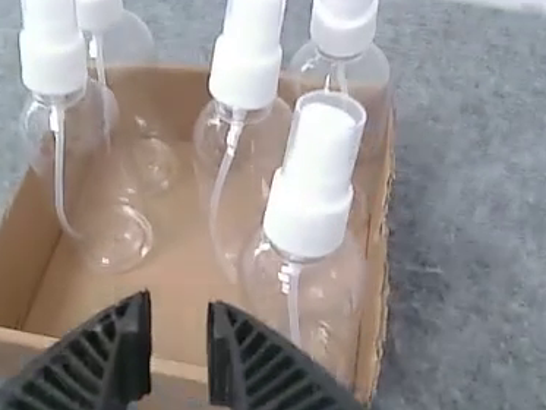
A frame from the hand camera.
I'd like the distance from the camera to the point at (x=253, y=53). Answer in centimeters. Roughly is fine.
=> roughly 21 cm
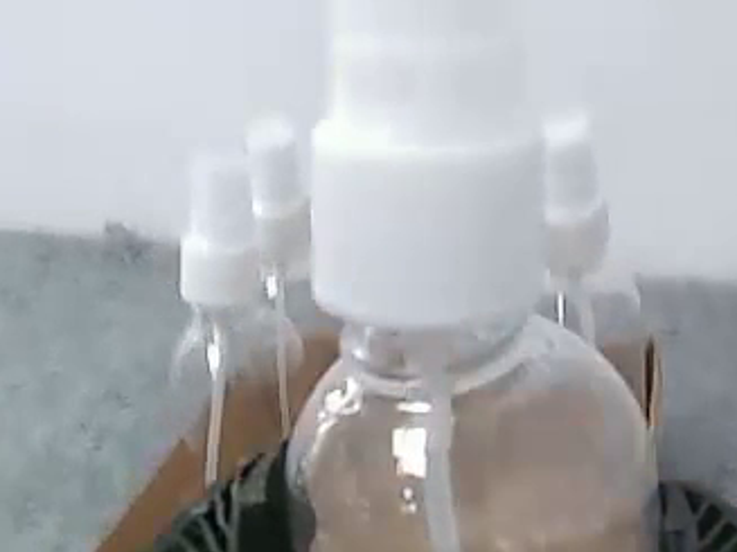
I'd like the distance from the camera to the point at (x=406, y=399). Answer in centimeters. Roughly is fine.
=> roughly 10 cm
